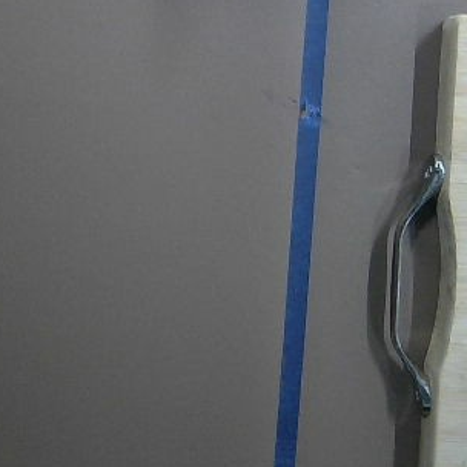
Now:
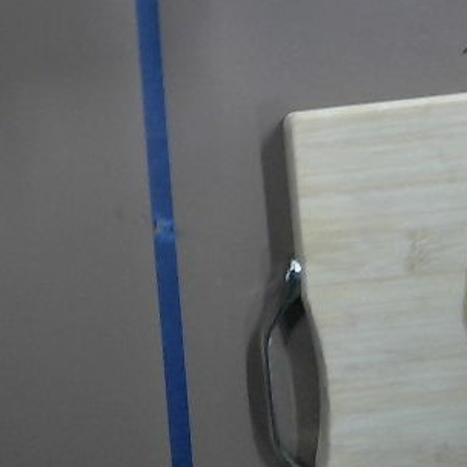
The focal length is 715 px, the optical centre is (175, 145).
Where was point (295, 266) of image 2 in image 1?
[437, 164]
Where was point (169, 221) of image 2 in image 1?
[317, 108]
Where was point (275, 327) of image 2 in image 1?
[407, 224]
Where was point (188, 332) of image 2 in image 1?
[319, 219]
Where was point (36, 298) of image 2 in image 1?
[176, 166]
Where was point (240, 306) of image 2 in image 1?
[374, 200]
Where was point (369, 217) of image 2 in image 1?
out of view
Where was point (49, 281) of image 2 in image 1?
[192, 151]
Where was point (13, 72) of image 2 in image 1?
out of view
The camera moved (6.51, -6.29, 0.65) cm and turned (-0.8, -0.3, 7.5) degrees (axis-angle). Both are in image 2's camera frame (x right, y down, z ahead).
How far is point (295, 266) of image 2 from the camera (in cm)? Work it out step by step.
Same point in image 1: (437, 164)
Lens distortion: small
With the camera's turn undone = (437, 164) rotated by (0.8, 0.3, -7.5) degrees = (441, 119)
Shift in y = 119 - 266 = -147 px
Pixels from centre = 119 - 145 = -26 px
Depth = (focal length * move down - pixels from centre * move ahead) / shift = (715 * (-6.29) - (-26) * 0.65) / (-147) = (-4497.35 - (-16.9)) / (-147) = -4480.45 / (-147) = 30.5 cm
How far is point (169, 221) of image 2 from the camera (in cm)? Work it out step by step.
Same point in image 1: (317, 108)
Lens distortion: small
With the camera's turn undone = (317, 108) rotated by (0.8, 0.3, -7.5) degrees = (314, 79)
Shift in x = 314 - 169 = 145 px
Pixels from centre = 314 - 175 = 139 px
Depth = (focal length * move right - pixels from centre * move ahead) / shift = (715 * 6.51 - 139 * 0.65) / 145 = (4654.65 - 90.35) / 145 = 4564.3 / 145 = 31.5 cm
